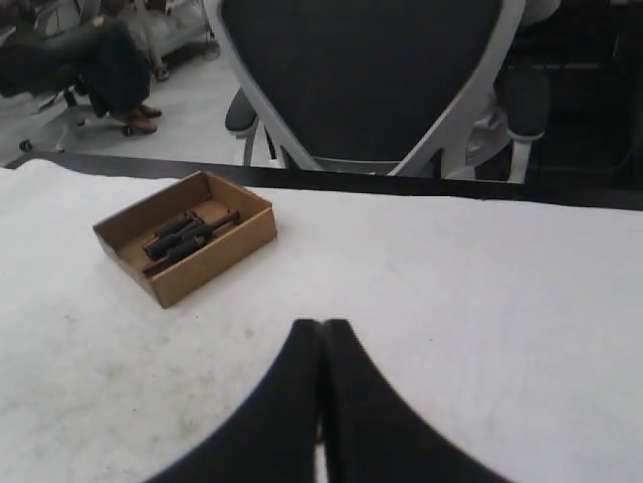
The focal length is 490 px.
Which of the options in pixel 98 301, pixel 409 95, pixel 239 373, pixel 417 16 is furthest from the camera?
pixel 409 95

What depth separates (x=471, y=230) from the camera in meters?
0.531

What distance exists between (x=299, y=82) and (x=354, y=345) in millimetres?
771

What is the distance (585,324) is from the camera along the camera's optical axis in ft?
1.346

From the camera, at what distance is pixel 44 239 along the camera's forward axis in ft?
2.030

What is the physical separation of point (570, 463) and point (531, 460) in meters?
0.023

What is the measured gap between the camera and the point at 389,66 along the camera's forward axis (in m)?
0.781

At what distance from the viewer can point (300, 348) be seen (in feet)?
0.321

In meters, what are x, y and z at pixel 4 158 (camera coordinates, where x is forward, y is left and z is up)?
(2.617, 1.687, 0.323)

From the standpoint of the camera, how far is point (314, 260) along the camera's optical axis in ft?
1.716

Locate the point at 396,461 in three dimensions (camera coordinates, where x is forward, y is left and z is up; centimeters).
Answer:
(6.4, -0.9, -3.1)

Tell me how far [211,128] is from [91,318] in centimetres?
227.1

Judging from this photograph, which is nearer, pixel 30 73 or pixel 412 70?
pixel 412 70

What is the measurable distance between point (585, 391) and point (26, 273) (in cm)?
57.3

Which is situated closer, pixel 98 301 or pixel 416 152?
pixel 98 301

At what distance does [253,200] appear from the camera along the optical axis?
1.876 ft

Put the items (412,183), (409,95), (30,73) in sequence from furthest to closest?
(30,73), (409,95), (412,183)

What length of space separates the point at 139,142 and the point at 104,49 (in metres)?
0.495

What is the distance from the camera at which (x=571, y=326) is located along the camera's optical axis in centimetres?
41.1

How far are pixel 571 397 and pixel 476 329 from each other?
3.40 inches

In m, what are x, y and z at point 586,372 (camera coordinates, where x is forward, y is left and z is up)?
(0.373, -0.199, -0.115)

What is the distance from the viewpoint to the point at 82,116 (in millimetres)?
2969
